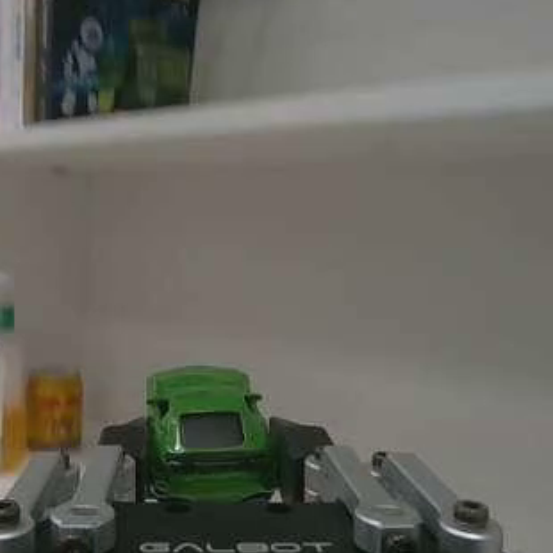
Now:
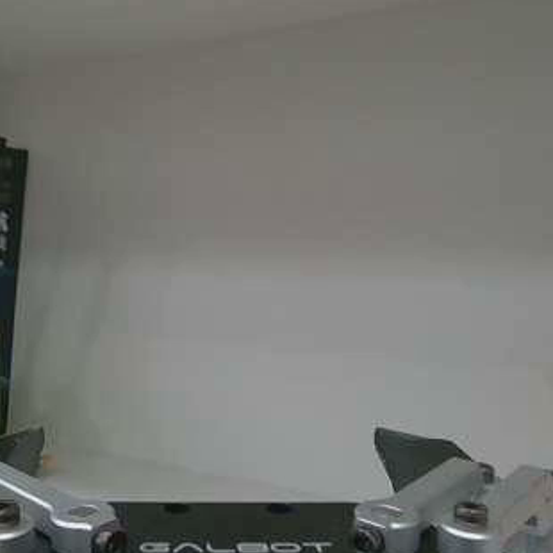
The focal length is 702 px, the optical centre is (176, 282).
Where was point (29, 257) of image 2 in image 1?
[206, 6]
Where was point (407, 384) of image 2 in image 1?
[513, 37]
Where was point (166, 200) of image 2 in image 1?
out of view
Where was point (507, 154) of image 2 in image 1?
out of view
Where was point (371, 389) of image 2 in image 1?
[484, 48]
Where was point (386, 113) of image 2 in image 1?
out of view
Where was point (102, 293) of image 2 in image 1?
[266, 22]
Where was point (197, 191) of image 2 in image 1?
out of view
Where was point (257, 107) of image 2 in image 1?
out of view
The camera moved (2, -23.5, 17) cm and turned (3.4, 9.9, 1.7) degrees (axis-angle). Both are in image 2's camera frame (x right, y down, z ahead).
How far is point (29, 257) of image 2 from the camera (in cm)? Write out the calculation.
Same point in image 1: (206, 6)
Lens distortion: small
Without the rotation = (206, 6) rotated by (-3.4, -9.9, -1.7) degrees = (77, 52)
Parallax in y = 52 − 257 = -205 px
Pixels from centre = 52 − 282 = -230 px
Depth = (focal length × move down − pixels from centre × move ahead) / parallax = (702 × (-23.5) − (-230) × 17) / (-205) = (-16497 − (-3910)) / (-205) = -12587 / (-205) = 61.4 cm
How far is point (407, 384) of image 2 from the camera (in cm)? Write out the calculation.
Same point in image 1: (513, 37)
Lens distortion: small
Without the rotation = (513, 37) rotated by (-3.4, -9.9, -1.7) degrees = (363, 89)
Parallax in y = 89 − 384 = -295 px
Pixels from centre = 89 − 282 = -193 px
Depth = (focal length × move down − pixels from centre × move ahead) / parallax = (702 × (-23.5) − (-193) × 17) / (-295) = (-16497 − (-3281)) / (-295) = -13216 / (-295) = 44.8 cm
